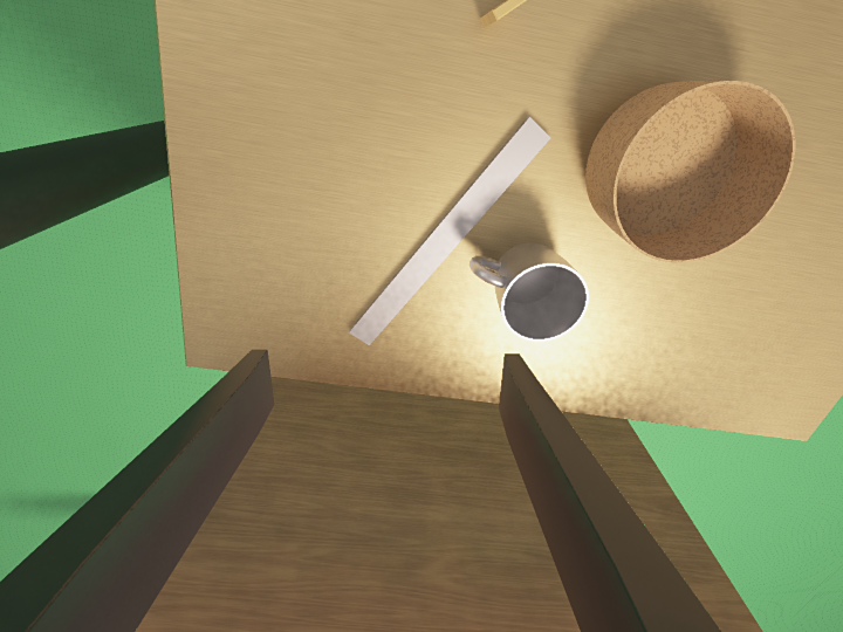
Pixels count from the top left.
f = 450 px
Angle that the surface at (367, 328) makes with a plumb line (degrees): 90°
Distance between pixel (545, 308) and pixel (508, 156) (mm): 142 millimetres
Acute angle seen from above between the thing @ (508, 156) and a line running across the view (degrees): 51°
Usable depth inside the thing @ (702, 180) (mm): 58 millimetres
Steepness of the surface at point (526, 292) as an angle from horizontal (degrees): 0°
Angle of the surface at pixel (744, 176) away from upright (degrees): 2°
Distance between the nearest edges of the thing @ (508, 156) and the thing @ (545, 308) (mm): 20 millimetres
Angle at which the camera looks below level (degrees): 61°
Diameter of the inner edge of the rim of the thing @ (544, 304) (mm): 68 millimetres
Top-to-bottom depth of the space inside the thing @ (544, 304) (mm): 59 millimetres
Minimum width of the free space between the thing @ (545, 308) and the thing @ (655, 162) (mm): 42 millimetres
